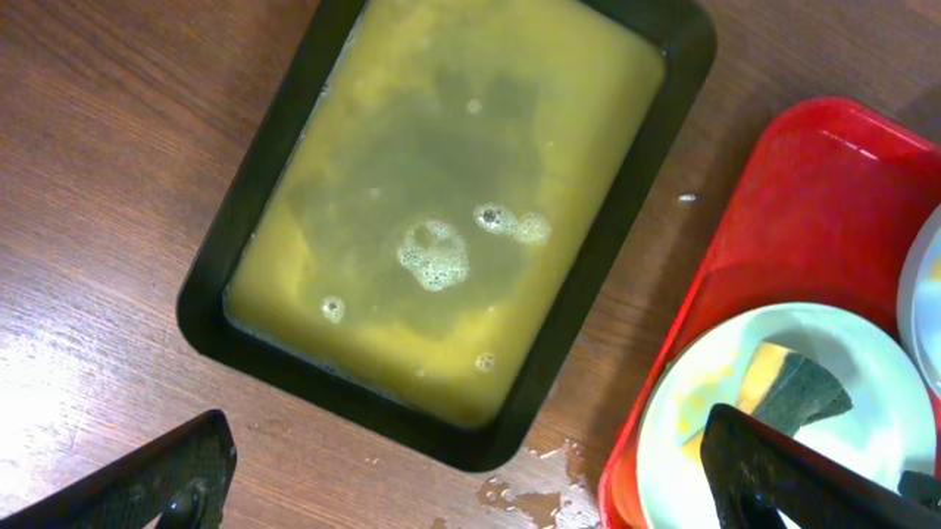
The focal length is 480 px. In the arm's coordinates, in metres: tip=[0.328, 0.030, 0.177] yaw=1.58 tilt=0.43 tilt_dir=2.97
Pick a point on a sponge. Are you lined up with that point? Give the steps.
Sponge: pixel (791, 394)
Going straight down, the gripper lands at: (444, 312)
Gap right in the image ≈ 0.198 m
Gap up in the image ≈ -0.044 m
Image right, in the arm's axes = (cos(yaw), sin(yaw)) = (cos(1.58), sin(1.58)) = (-0.009, 1.000)
Image up, in the arm's axes = (-sin(yaw), cos(yaw)) = (-1.000, -0.009)
Move = gap right × image right + gap up × image up = 0.198 × (-0.009, 1.000) + (-0.044) × (-1.000, -0.009) = (0.042, 0.198) m
Target = tip + move = (0.328, 0.030) + (0.042, 0.198) = (0.370, 0.228) m
Length of the move = √(0.042² + 0.198²) = 0.202 m
Lined up (within 0.02 m)? 0.202 ≥ 0.02, so no
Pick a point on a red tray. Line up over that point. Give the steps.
Red tray: pixel (834, 200)
Going straight down, the gripper lands at: (444, 312)
Gap right in the image ≈ 0.246 m
Gap up in the image ≈ 0.070 m
Image right, in the arm's axes = (cos(yaw), sin(yaw)) = (cos(1.58), sin(1.58)) = (-0.009, 1.000)
Image up, in the arm's axes = (-sin(yaw), cos(yaw)) = (-1.000, -0.009)
Move = gap right × image right + gap up × image up = 0.246 × (-0.009, 1.000) + 0.070 × (-1.000, -0.009) = (-0.072, 0.245) m
Target = tip + move = (0.328, 0.030) + (-0.072, 0.245) = (0.256, 0.275) m
Length of the move = √((-0.072)² + 0.245²) = 0.255 m
Lined up before moving (within 0.02 m)? 0.255 ≥ 0.02, so no
